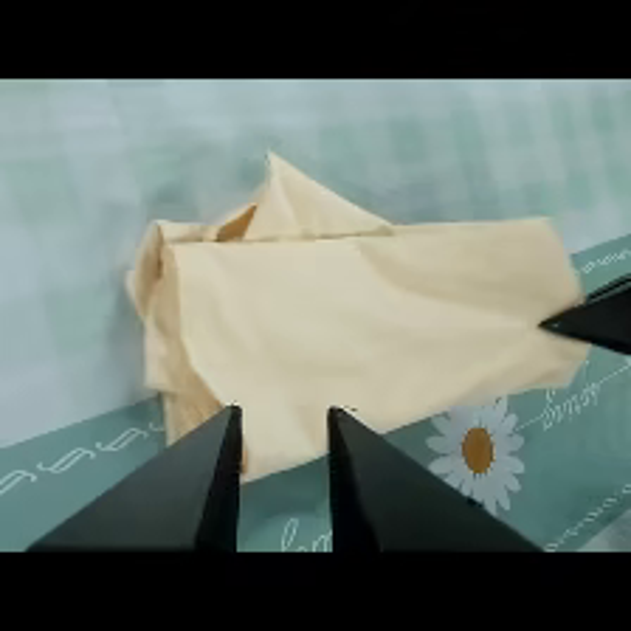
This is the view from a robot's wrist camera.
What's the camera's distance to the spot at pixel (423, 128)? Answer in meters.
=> 0.587
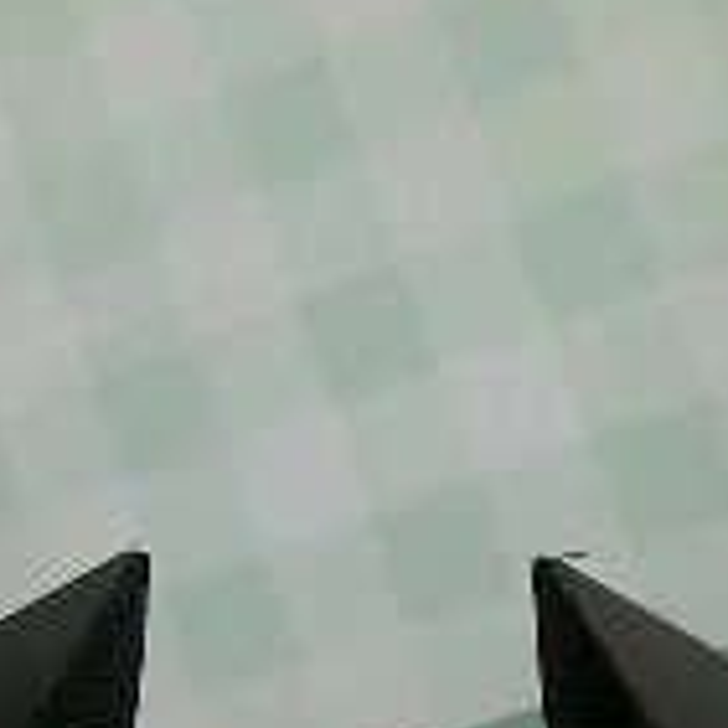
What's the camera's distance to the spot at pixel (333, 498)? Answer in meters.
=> 0.421
